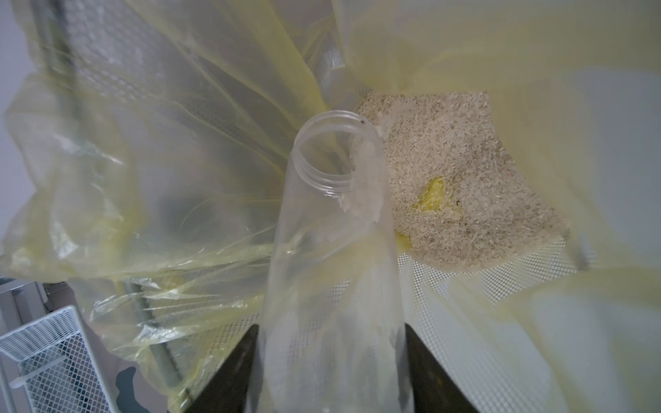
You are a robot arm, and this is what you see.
[request] Can you tell how far the point at (162, 268) is from the camera?
[reply] 5.5in
[request] How far is the point at (589, 250) from the point at (528, 221)?
[reply] 2.0in
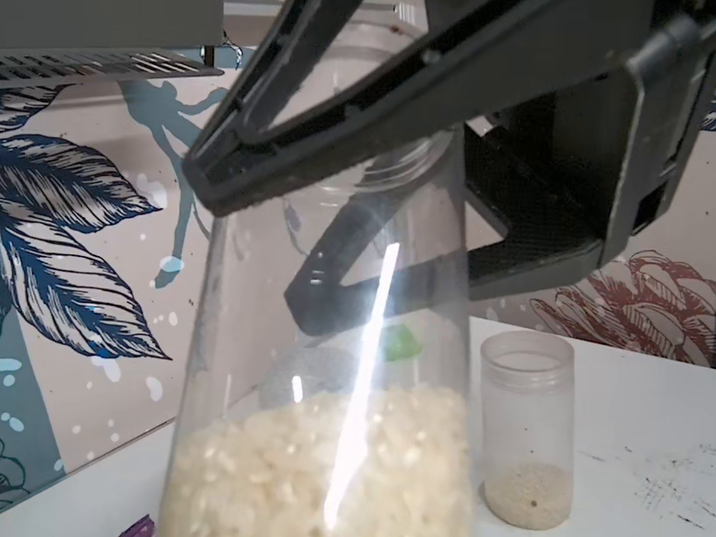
[request] Can you tell how far the point at (657, 76) is from the camera?
[reply] 4.0in
[request] How far is the point at (144, 330) from the point at (657, 76)?
[reply] 23.5in
